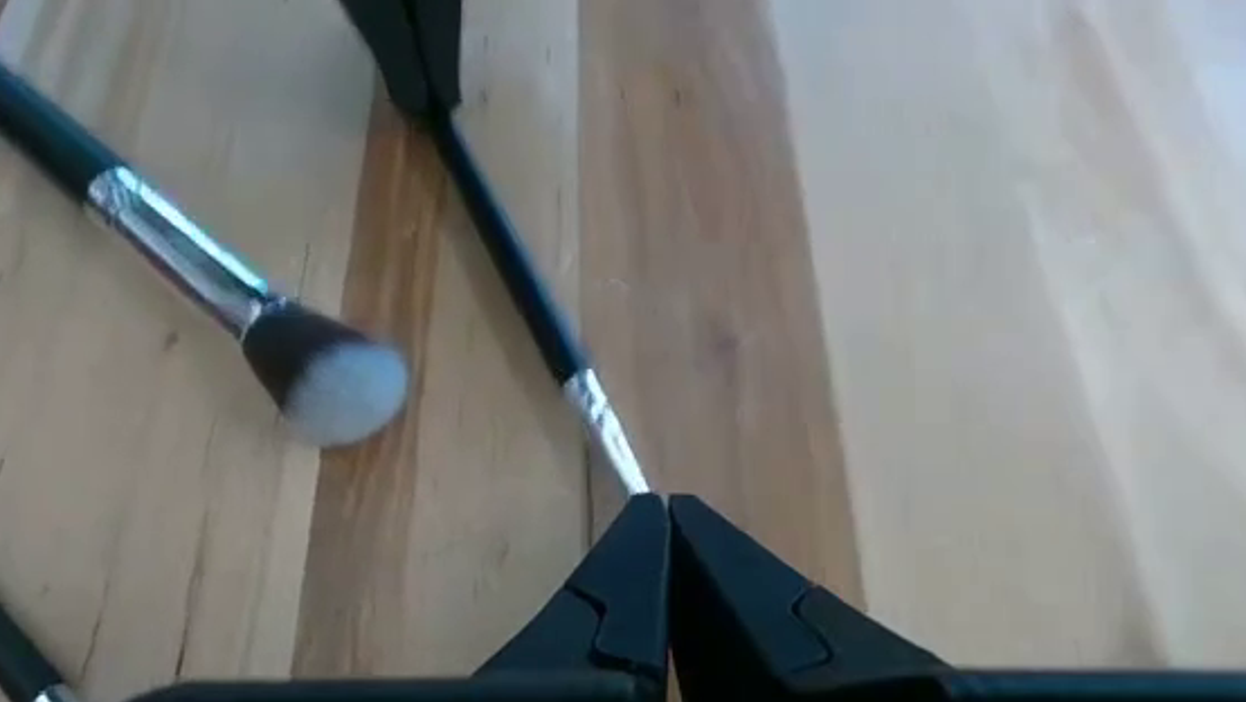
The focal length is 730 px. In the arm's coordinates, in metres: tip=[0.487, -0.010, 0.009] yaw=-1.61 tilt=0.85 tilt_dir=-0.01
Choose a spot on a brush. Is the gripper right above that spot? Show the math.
Brush: pixel (329, 372)
Going straight down, the gripper lands at: (673, 542)
Error right in the image ≈ -0.055 m
Error up in the image ≈ 0.023 m
Image right, in the arm's axes = (cos(yaw), sin(yaw)) = (cos(-1.61), sin(-1.61)) = (-0.039, -0.999)
Image up, in the arm's axes = (-sin(yaw), cos(yaw)) = (0.999, -0.039)
Move = error right * image right + error up * image up = -0.055 * (-0.039, -0.999) + 0.023 * (0.999, -0.039) = (0.025, 0.054) m
New position = tip + move = (0.487, -0.010) + (0.025, 0.054) = (0.512, 0.044) m
Distance to move = sqrt(0.025^2 + 0.054^2) = 0.060 m
Lined up (within 0.02 m)? 0.060 >= 0.02, so no
